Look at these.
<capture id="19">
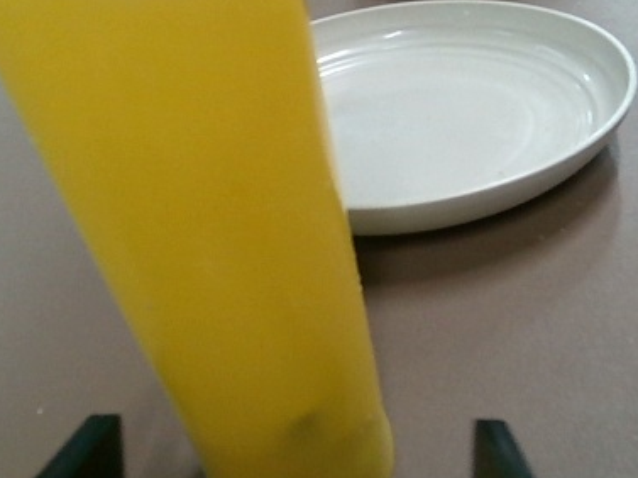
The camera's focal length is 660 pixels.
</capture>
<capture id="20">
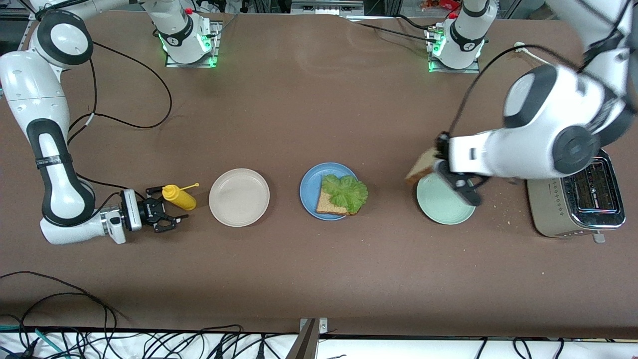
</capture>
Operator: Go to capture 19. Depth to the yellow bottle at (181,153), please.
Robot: Roughly 0.091 m.
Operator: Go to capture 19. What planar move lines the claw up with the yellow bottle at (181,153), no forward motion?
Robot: 0.013 m to the left, 0.074 m up.
